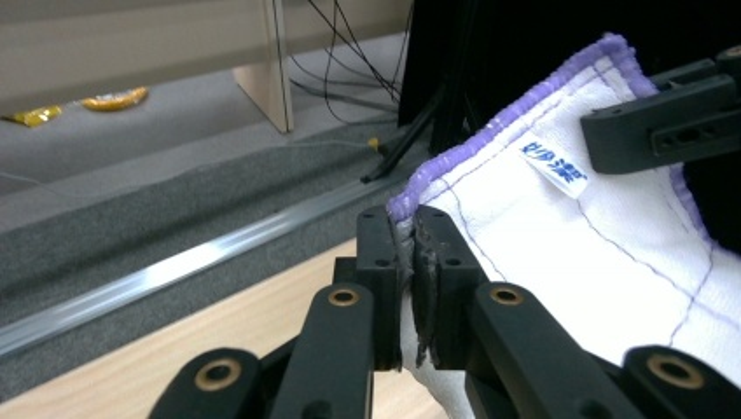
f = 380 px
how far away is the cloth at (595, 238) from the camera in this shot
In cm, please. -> The camera is 14.2 centimeters from the cloth at (595, 238).
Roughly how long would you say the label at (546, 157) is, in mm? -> Maybe 26 millimeters.
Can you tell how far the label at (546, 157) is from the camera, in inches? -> Estimated at 5.3 inches.
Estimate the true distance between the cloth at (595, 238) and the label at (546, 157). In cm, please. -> Around 3.7 centimeters.
